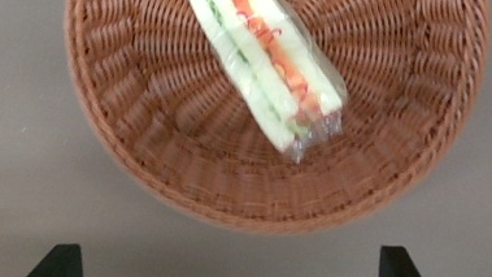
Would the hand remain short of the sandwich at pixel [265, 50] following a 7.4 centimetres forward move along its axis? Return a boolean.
true
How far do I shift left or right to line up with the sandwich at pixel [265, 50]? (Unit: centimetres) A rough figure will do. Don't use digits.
right one centimetre
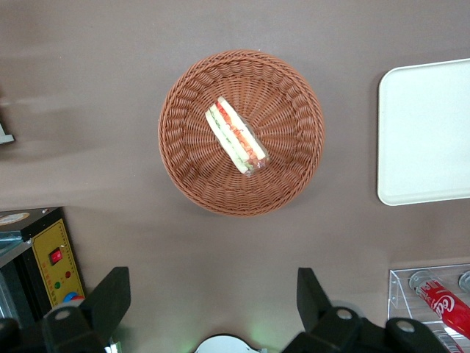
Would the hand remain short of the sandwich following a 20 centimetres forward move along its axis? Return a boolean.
true
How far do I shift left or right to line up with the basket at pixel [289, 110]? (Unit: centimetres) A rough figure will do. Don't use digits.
right eleven centimetres
